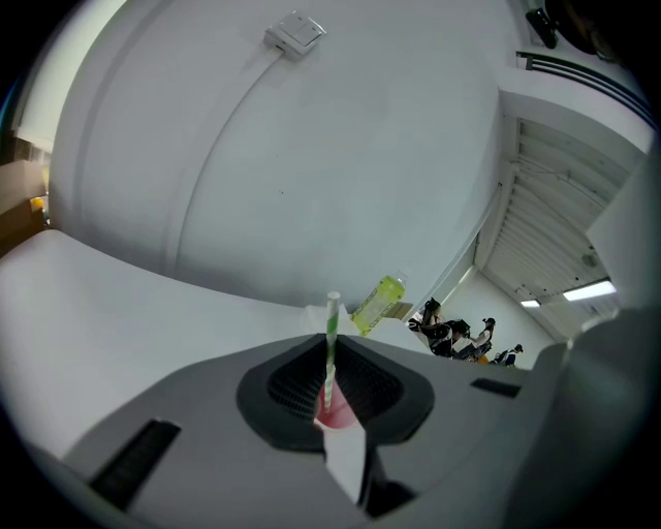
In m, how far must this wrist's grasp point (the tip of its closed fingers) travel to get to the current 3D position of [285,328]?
0.207

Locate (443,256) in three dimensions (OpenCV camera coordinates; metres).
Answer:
(0.947, -0.056, 1.153)

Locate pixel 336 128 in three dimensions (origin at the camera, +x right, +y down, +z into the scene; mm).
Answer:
(10, -295, 278)

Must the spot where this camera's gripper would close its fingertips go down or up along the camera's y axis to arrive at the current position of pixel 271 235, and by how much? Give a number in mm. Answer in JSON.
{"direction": "up", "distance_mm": 121}

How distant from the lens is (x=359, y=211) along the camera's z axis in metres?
0.442

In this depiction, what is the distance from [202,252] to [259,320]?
207 mm

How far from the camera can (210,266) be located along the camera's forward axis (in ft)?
1.036

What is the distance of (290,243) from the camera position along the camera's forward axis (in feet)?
1.288

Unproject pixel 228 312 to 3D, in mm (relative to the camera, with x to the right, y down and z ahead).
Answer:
(-173, 83, 229)

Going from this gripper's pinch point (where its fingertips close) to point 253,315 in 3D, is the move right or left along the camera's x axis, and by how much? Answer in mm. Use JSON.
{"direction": "left", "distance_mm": 149}

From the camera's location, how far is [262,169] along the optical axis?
267mm

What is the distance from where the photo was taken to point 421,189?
1.701ft

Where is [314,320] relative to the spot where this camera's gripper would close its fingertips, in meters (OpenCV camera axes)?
(-0.041, 0.057, 0.177)

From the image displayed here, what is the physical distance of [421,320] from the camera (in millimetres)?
2424

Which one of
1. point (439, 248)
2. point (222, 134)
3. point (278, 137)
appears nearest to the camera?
point (222, 134)

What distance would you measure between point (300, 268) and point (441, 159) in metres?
0.684

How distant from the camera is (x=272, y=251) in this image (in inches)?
14.96

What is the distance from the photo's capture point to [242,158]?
0.236 meters

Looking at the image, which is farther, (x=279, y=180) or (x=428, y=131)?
(x=428, y=131)

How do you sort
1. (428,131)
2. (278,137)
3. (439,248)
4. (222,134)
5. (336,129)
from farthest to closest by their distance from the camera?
(439,248) → (428,131) → (336,129) → (278,137) → (222,134)

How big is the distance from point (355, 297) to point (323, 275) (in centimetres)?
26.3

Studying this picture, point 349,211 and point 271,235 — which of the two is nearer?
point 271,235

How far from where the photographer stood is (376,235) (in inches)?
21.08

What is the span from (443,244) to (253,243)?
1190 mm

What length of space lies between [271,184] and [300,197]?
72 mm

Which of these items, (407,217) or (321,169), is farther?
(407,217)

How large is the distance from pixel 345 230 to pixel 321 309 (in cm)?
25.1
